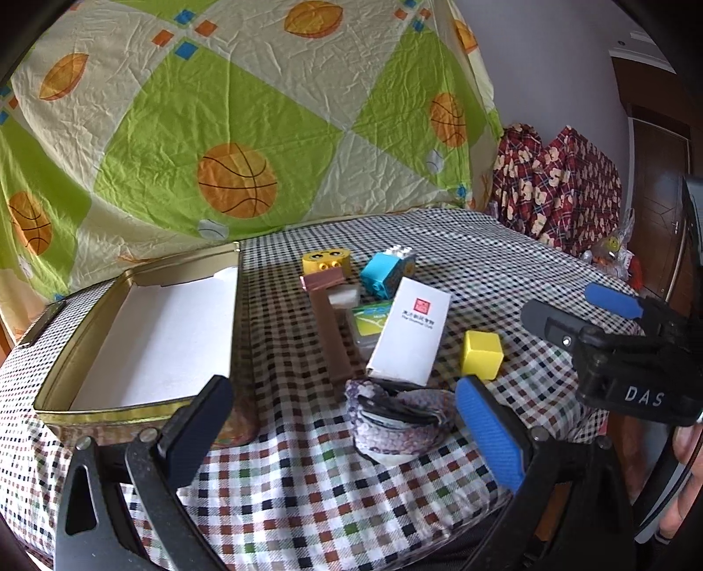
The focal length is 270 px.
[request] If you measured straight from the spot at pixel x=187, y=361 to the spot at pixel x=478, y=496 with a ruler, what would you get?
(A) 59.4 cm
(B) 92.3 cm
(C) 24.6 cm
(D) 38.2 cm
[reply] (C)
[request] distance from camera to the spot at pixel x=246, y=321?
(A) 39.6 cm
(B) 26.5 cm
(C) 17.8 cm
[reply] (B)
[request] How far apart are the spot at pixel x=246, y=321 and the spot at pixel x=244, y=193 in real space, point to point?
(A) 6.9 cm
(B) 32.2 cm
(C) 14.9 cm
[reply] (B)
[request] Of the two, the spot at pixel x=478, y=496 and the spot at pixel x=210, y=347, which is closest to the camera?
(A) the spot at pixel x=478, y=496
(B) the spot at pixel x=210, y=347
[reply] (A)
